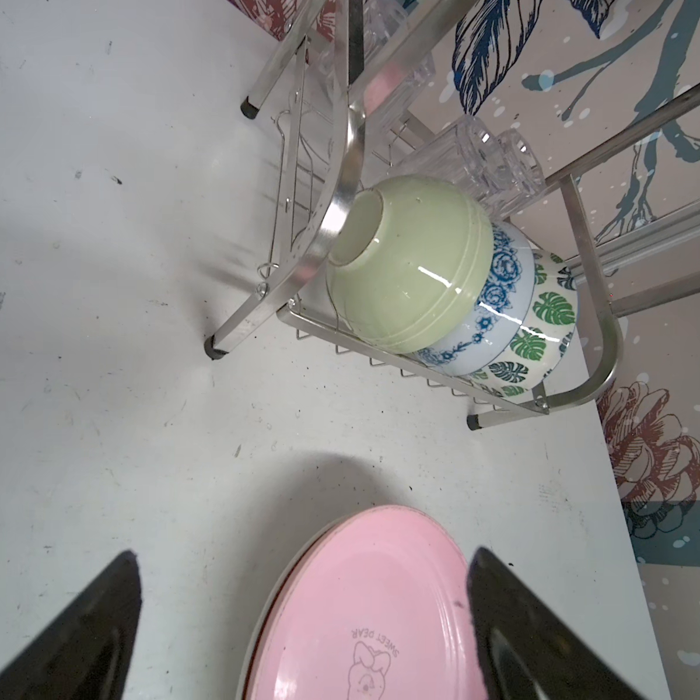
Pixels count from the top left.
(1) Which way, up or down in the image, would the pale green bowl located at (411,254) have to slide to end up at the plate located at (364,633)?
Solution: Down.
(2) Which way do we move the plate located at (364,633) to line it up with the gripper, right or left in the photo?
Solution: Left.
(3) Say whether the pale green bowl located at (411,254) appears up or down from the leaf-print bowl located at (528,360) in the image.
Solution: Up.
